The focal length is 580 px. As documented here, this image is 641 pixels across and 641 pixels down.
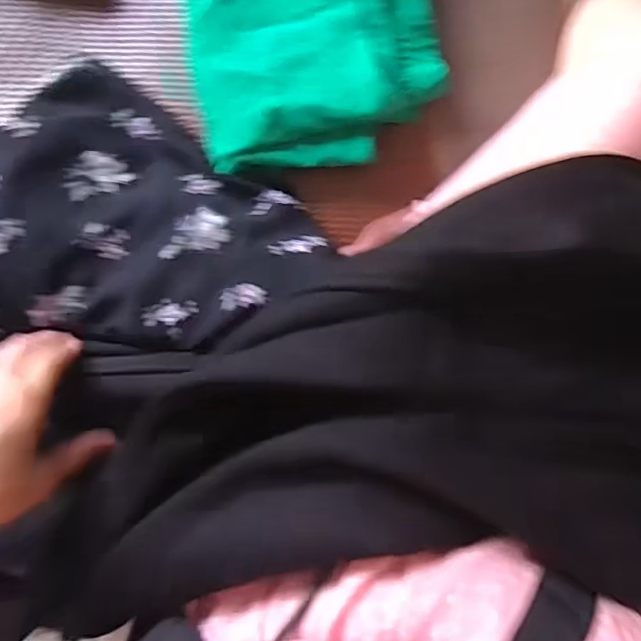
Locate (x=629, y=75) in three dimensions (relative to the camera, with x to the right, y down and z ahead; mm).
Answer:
(191, -153, 330)

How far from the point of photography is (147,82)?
446mm

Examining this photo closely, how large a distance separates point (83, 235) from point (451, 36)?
314mm

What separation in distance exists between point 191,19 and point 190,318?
234mm

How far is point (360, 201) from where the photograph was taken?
433 millimetres

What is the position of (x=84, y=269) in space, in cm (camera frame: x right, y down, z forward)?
(-16.2, -3.9, 41.1)

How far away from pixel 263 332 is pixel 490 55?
290mm

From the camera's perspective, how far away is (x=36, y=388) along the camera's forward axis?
351mm

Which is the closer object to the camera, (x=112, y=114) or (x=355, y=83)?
(x=355, y=83)

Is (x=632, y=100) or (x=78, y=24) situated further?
(x=78, y=24)

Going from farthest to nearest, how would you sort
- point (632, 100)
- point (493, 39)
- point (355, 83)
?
point (493, 39) → point (355, 83) → point (632, 100)

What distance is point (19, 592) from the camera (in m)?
0.374

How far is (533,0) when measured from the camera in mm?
431

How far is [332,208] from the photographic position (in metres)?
0.429

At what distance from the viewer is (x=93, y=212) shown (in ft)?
1.359

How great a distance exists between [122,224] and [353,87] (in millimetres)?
188

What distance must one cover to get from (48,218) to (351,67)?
0.237 m

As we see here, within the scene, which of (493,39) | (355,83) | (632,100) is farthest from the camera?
(493,39)

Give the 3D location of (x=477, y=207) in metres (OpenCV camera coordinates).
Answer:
(0.092, -0.067, 0.323)

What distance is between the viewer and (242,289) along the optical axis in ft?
1.261

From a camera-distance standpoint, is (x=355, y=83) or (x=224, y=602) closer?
(x=224, y=602)

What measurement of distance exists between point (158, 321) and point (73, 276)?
0.229 ft

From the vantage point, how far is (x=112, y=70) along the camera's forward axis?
44.5 centimetres
